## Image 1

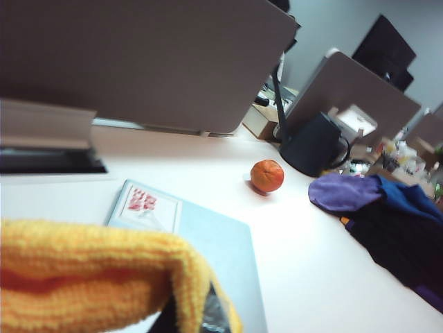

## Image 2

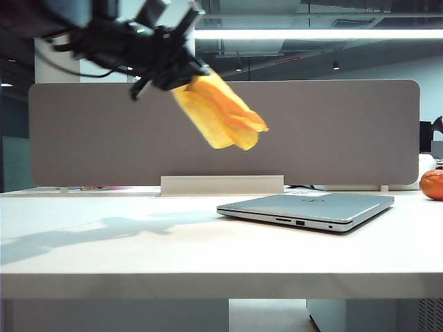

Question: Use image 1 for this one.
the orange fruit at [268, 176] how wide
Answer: 8.5 centimeters.

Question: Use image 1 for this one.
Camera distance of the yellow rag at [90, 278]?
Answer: 8.9 centimeters.

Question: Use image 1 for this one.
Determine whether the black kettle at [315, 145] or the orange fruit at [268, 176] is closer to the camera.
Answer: The orange fruit.

